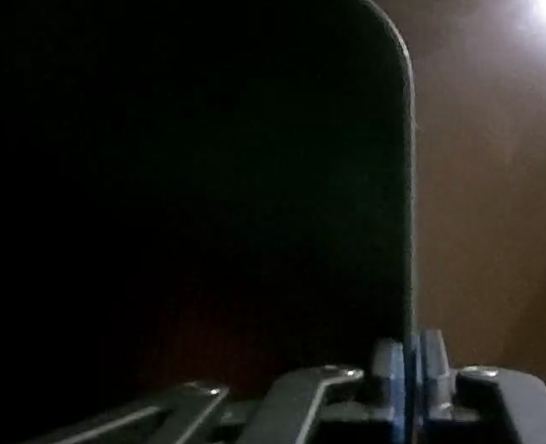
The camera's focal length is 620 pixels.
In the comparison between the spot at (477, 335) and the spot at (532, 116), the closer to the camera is the spot at (477, 335).
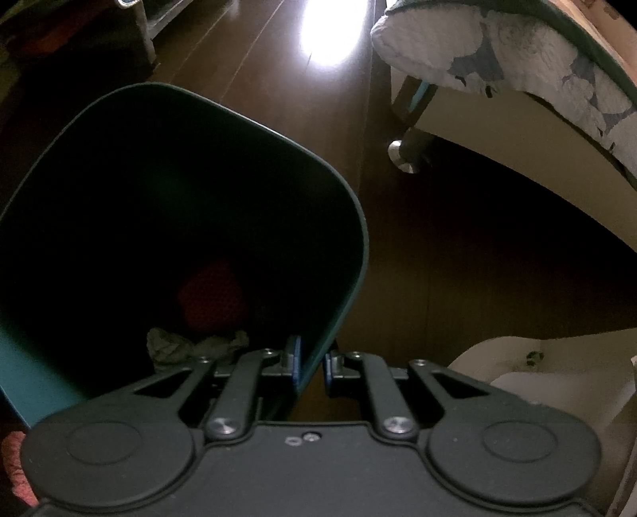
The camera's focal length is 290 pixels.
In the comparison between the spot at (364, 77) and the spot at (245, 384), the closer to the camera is the spot at (245, 384).
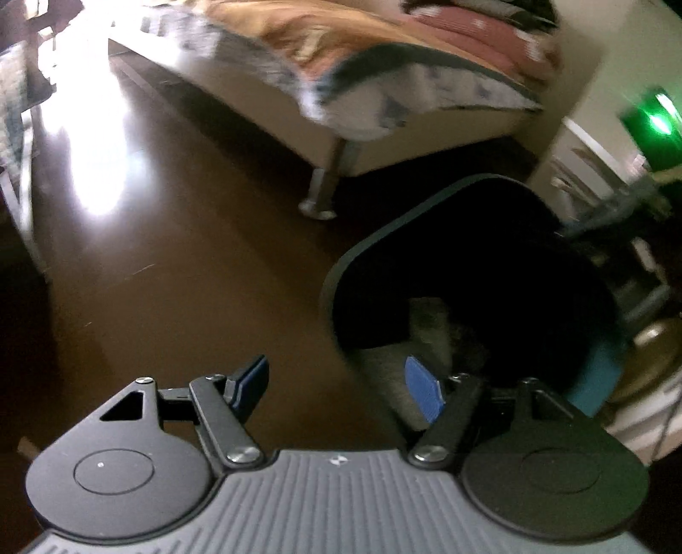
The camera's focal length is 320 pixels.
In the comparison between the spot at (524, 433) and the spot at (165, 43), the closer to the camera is the spot at (524, 433).
